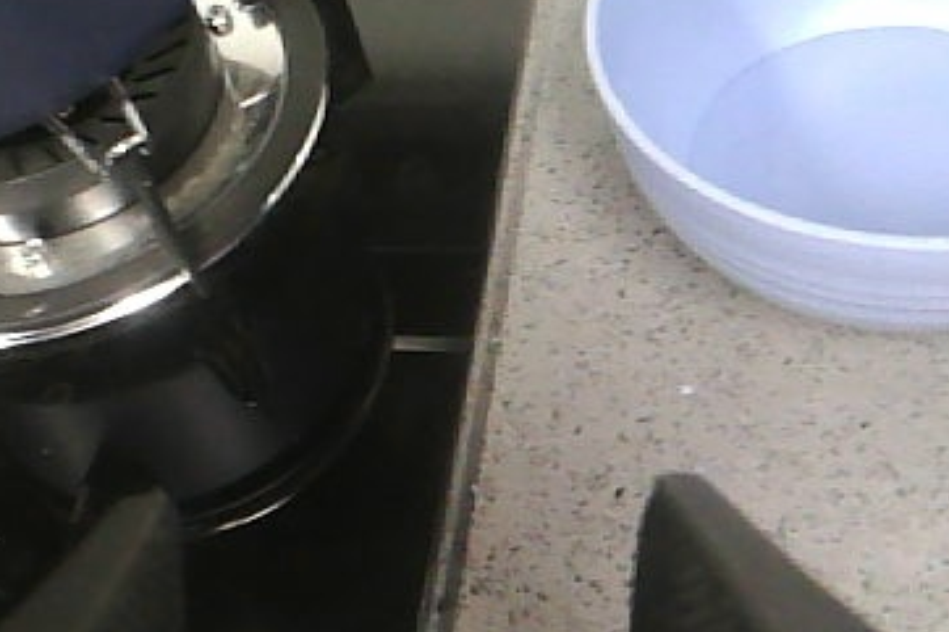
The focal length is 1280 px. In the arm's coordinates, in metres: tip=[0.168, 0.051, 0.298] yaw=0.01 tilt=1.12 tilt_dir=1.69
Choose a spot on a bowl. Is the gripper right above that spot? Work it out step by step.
Bowl: at (918, 48)
Where the gripper would land: below the picture
Offset right in the picture ~ 0.115 m
Offset up in the picture ~ 0.228 m
Picture right, in the arm's axes = (cos(yaw), sin(yaw)) = (cos(0.01), sin(0.01)) = (1.000, 0.010)
Picture up, in the arm's axes = (-sin(yaw), cos(yaw)) = (-0.010, 1.000)
Move = offset right * picture right + offset up * picture up = 0.115 * (1.000, 0.010) + 0.228 * (-0.010, 1.000) = (0.113, 0.229) m
Goal = tip + move = (0.168, 0.051) + (0.113, 0.229) = (0.281, 0.280) m
Distance to move = sqrt(0.113**2 + 0.229**2) = 0.255 m
Lined up (within 0.02 m)? 0.255 >= 0.02, so no
